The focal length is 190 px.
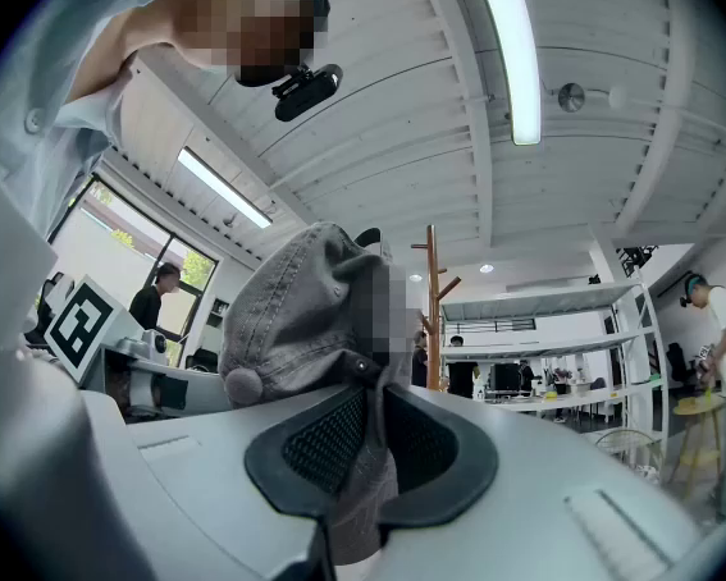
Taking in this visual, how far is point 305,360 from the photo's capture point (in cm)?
10.6

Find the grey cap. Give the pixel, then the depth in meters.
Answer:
[302,314], 0.110 meters

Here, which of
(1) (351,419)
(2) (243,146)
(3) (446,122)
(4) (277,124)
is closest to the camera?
(1) (351,419)

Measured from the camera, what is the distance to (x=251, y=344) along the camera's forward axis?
0.103 metres

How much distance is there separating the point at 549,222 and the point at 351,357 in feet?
9.201

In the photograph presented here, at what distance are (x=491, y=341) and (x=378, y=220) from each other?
12.980ft

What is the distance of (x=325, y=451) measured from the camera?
0.068 m

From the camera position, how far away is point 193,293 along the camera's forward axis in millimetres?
2920

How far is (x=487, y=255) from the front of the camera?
216.4 cm

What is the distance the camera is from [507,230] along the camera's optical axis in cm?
196.0

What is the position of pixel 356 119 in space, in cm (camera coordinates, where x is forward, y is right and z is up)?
(126.8, -6.9, 138.1)

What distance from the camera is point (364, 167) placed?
1665 millimetres

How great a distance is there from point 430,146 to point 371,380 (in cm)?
187.2

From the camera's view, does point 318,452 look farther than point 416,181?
No

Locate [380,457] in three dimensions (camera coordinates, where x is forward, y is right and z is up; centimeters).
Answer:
(9.3, 0.9, -9.9)

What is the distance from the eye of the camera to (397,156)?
4.955ft

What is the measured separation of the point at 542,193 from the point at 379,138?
1703 mm

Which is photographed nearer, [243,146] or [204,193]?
[243,146]
